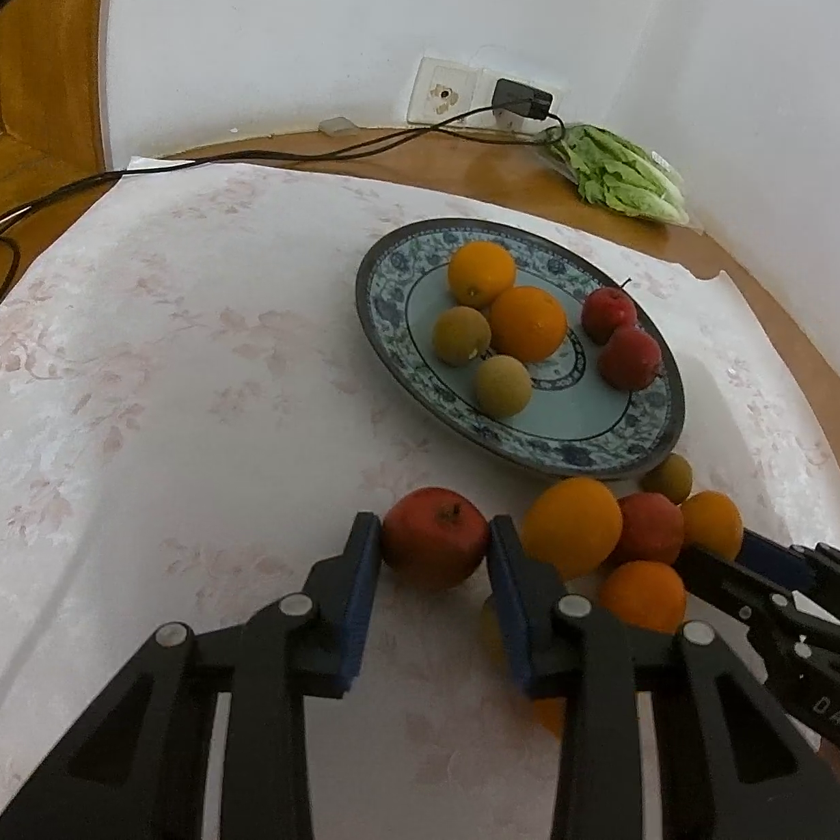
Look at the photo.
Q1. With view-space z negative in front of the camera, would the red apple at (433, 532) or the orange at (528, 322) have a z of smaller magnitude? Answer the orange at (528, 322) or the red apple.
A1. The red apple.

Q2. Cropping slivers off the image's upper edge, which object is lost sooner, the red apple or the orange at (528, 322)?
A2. The orange.

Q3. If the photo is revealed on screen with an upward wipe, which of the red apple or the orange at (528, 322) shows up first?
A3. The red apple.

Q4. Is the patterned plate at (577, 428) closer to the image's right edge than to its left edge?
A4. Yes.

